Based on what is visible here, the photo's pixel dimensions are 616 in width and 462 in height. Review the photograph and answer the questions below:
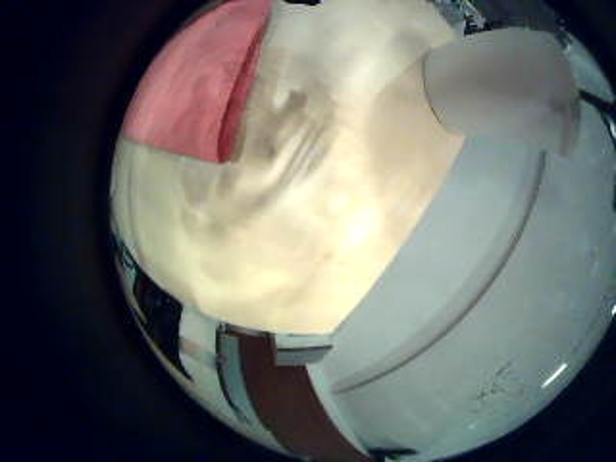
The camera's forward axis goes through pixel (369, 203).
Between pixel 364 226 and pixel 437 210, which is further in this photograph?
pixel 437 210

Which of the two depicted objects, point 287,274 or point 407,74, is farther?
point 287,274

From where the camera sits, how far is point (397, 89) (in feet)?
0.523

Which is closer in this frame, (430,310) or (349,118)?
(349,118)

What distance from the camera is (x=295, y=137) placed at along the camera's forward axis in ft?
0.435

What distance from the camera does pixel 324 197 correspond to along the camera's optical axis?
0.564 ft

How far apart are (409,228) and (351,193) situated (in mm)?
141

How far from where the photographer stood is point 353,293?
0.268 metres

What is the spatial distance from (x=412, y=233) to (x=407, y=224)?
552 mm

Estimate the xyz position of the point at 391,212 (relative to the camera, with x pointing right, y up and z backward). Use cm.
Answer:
(3.6, -1.5, -23.2)

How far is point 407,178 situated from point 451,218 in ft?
1.808

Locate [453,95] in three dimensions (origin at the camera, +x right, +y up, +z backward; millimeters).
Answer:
(109, 141, -142)

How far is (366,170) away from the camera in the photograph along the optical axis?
184 millimetres

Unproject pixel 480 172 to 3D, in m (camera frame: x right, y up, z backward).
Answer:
(0.545, 0.154, -0.595)

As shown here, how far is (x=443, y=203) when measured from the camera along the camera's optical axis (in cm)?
69.8

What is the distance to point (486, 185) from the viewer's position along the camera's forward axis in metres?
0.559

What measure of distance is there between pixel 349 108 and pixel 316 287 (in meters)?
0.273

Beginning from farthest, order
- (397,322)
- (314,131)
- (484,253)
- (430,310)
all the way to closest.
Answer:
(397,322), (430,310), (484,253), (314,131)

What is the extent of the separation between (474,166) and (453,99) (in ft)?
2.105

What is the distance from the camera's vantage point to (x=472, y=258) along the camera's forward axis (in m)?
0.506

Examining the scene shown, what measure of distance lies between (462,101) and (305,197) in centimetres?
23.2

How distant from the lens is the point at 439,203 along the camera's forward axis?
713mm

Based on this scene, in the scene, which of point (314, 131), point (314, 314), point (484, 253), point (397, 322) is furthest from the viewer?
point (397, 322)
